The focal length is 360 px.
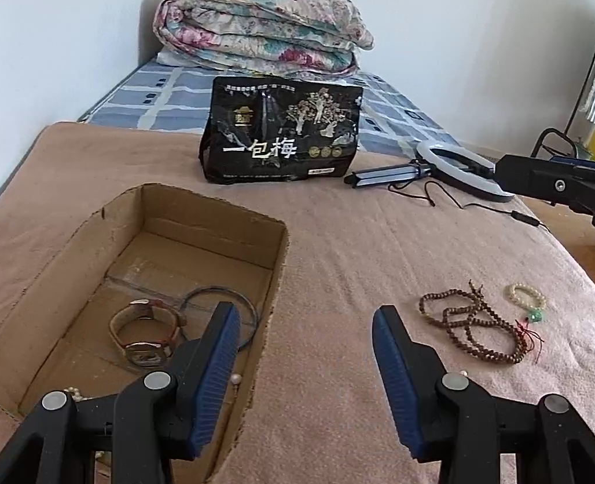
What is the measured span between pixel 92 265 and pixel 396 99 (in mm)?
1258

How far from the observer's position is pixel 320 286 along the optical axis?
0.375 m

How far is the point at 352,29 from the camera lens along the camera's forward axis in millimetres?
1018

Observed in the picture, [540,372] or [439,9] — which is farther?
[439,9]

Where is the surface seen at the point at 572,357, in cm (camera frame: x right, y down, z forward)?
(35.6, 15.8, 34.5)

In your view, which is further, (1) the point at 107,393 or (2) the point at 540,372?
(2) the point at 540,372

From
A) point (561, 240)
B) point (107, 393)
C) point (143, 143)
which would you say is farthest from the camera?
point (561, 240)

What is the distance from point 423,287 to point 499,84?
6.348ft

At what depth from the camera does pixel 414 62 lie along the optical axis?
63.43 inches

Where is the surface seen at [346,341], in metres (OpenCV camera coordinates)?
(0.045, 0.093, 0.323)

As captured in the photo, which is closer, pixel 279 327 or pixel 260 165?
pixel 279 327

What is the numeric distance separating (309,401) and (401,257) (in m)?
0.241

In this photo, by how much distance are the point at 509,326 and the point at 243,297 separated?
30.9 centimetres

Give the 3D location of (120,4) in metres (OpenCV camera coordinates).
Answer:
(-0.464, -0.603, 0.690)

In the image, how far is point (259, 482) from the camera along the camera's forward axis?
208 mm

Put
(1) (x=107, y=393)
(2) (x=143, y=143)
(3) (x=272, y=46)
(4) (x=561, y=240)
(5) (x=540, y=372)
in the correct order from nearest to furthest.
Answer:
(1) (x=107, y=393) < (5) (x=540, y=372) < (2) (x=143, y=143) < (3) (x=272, y=46) < (4) (x=561, y=240)

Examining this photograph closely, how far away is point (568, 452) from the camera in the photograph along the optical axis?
0.168 ft

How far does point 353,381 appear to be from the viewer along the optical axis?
28.9 centimetres

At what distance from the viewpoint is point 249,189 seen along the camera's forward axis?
49.8 centimetres

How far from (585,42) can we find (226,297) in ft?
8.742

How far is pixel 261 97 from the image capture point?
455mm

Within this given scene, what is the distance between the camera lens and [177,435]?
0.067 metres

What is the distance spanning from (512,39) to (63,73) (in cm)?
213.6
